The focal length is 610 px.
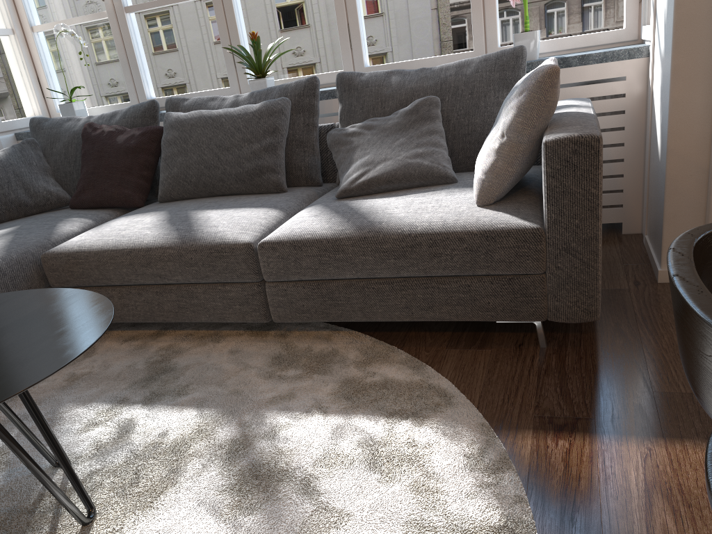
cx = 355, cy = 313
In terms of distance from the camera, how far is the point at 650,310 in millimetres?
2098

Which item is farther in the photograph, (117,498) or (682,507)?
(117,498)

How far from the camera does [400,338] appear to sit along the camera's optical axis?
7.13 ft

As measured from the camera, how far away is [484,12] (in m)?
2.97

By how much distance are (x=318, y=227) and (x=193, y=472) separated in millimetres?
918

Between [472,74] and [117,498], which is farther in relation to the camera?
[472,74]

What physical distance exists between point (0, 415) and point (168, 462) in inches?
30.9

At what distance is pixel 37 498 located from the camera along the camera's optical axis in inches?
61.8

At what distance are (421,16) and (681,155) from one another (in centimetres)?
5637

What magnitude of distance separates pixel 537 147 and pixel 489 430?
948 mm

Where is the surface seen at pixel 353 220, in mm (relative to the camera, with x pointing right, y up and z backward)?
(-8, 313, -2084)

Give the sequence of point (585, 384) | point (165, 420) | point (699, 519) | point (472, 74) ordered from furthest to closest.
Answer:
point (472, 74), point (165, 420), point (585, 384), point (699, 519)

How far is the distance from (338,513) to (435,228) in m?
0.95

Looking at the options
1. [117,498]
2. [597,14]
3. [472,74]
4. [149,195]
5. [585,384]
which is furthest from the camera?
[597,14]

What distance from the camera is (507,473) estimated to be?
140cm

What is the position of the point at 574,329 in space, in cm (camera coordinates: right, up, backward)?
(73, -5, -205)

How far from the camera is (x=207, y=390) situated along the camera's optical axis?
1992mm

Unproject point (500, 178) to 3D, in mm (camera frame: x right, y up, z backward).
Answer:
(459, 429, -1957)

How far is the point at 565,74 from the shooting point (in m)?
2.68

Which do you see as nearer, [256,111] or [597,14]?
[256,111]

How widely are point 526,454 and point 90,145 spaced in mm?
2590

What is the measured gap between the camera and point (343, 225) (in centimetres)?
206

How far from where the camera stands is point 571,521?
1256mm
